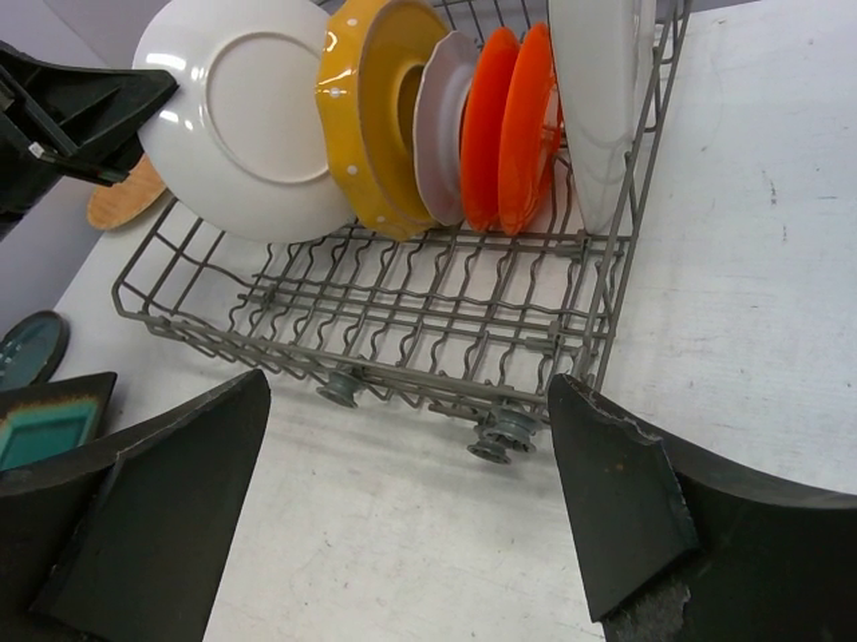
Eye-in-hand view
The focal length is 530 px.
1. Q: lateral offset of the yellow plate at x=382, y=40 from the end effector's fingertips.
Should be 2.8 centimetres left.
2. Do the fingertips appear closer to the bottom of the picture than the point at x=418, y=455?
No.
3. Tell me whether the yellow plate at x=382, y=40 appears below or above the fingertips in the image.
In the image, the yellow plate at x=382, y=40 is above the fingertips.
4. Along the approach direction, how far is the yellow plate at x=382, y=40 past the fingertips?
Close to 30.3 centimetres.
